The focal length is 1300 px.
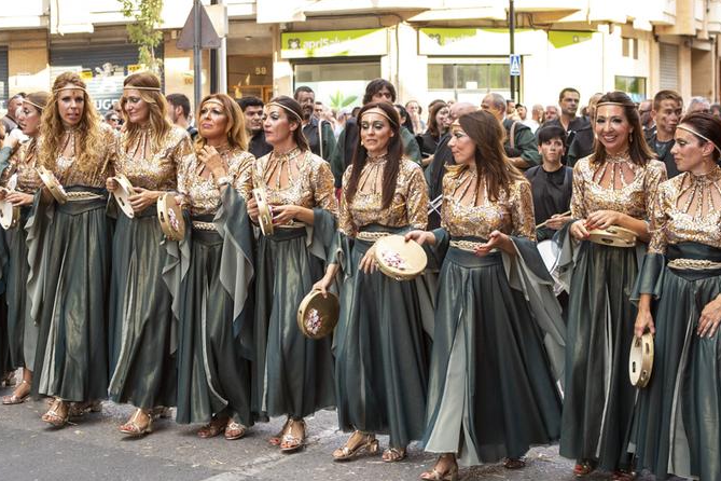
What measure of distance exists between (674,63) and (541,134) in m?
36.5

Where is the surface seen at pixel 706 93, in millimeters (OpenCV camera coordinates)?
(12546, -5336, 47796)

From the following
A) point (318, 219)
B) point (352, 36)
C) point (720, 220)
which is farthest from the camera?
point (352, 36)

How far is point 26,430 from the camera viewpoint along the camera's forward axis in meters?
8.46

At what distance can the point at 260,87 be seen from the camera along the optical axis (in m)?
37.7

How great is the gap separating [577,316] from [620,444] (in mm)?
732

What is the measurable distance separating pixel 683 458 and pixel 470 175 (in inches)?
78.0

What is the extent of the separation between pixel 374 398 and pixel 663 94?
14.7ft

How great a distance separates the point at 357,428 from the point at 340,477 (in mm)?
464

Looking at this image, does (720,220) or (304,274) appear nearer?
(720,220)

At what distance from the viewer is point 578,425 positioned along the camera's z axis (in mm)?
7160

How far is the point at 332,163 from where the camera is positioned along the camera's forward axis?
14038 mm

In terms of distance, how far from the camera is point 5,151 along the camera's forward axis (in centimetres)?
919

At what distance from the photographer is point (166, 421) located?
28.8 ft

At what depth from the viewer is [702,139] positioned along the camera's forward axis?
21.7ft

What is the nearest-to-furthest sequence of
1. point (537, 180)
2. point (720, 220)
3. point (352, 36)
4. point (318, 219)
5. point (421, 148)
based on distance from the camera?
point (720, 220), point (318, 219), point (537, 180), point (421, 148), point (352, 36)

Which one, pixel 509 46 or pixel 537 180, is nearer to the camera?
pixel 537 180

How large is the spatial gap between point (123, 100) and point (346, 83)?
26902 millimetres

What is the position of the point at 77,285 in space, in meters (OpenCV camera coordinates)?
(-1.92, 0.30, 8.77)

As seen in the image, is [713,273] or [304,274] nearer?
[713,273]

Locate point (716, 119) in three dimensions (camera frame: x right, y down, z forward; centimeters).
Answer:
(180, -61, 667)

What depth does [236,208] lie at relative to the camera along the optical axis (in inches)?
317

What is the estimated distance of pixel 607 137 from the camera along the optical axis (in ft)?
23.5
